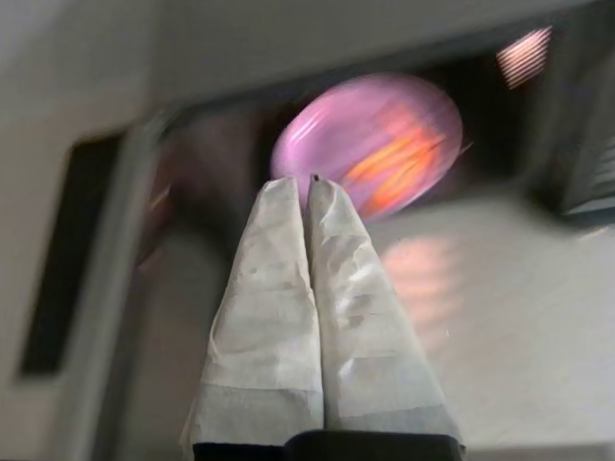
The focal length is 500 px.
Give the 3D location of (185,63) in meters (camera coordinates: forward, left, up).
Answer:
(0.426, 0.108, 0.148)

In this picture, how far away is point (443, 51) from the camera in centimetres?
36.8

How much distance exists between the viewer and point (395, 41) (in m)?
0.371

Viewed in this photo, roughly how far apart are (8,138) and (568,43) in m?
0.926

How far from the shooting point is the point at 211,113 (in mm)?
408

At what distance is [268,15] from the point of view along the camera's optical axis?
1.392 ft

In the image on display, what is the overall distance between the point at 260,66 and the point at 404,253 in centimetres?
30.2

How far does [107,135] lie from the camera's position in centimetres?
82.4

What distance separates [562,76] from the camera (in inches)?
16.83

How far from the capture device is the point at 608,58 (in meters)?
0.368

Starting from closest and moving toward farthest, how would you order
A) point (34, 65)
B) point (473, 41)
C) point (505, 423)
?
point (473, 41) → point (505, 423) → point (34, 65)

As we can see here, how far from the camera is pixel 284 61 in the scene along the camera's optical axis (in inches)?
15.45

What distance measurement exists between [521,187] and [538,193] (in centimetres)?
1.8

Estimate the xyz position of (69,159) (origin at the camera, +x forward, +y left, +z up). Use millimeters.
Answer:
(829, 418, 125)

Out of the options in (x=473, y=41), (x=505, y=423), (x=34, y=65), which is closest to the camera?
(x=473, y=41)

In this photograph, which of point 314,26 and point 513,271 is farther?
point 513,271

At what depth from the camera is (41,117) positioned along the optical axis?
0.882 m

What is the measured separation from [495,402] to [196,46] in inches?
17.63

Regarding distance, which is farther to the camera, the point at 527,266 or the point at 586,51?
the point at 527,266

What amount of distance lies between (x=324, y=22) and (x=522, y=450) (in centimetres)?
43.1

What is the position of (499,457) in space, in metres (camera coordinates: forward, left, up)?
(0.497, -0.181, -0.217)

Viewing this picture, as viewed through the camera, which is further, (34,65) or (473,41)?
(34,65)

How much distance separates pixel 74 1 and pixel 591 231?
29.00 inches
